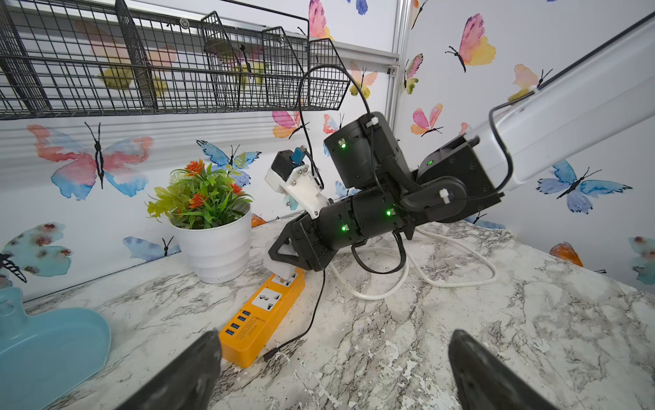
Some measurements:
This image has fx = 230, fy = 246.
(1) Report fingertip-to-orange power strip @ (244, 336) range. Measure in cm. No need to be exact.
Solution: About 25 cm
